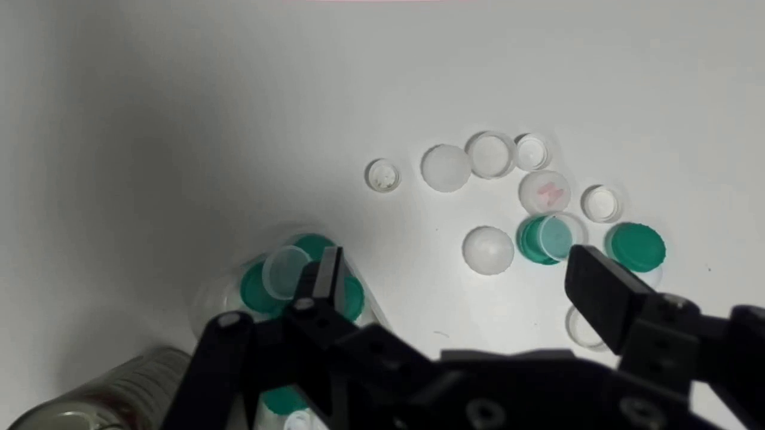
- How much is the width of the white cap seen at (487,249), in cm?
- 4.3 cm
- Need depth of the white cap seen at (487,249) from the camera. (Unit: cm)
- 33.5 cm
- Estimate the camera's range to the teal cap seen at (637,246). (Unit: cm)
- 33.9 cm
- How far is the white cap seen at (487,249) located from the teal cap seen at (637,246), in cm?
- 12.5 cm
